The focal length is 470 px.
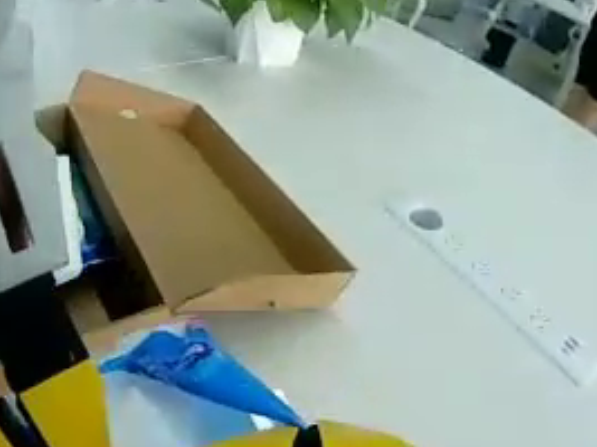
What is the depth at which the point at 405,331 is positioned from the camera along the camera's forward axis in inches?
15.32

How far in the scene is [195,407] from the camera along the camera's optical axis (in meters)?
0.136

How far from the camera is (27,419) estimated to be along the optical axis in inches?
3.58

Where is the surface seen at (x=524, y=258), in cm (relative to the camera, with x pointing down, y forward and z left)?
(3.9, 48.7, -25.3)

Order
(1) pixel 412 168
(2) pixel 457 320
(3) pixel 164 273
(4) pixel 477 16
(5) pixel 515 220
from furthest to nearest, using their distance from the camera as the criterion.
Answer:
(4) pixel 477 16
(1) pixel 412 168
(5) pixel 515 220
(2) pixel 457 320
(3) pixel 164 273

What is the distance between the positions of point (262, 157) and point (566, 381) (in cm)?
41.6

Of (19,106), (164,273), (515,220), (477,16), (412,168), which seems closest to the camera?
(19,106)

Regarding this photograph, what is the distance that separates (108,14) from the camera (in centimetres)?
96.3

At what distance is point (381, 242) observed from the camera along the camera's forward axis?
18.75 inches

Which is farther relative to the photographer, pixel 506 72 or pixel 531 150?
pixel 506 72

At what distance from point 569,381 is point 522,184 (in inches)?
12.94

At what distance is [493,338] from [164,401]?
0.342 m

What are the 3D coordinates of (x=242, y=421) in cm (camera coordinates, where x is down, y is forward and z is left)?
(6.1, 13.6, 1.7)

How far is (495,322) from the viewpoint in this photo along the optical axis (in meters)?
0.407

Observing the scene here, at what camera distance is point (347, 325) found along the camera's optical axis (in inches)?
15.24

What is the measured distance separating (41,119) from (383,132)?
45.3 centimetres

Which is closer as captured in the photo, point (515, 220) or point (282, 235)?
point (282, 235)

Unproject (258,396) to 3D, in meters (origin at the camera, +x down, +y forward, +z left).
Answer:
(0.053, 0.137, 0.012)

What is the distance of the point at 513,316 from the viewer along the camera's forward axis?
16.37 inches

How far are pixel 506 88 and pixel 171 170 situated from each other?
0.792 meters

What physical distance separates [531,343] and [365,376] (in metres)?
0.170

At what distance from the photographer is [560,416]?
330 mm

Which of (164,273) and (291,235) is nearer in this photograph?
(164,273)
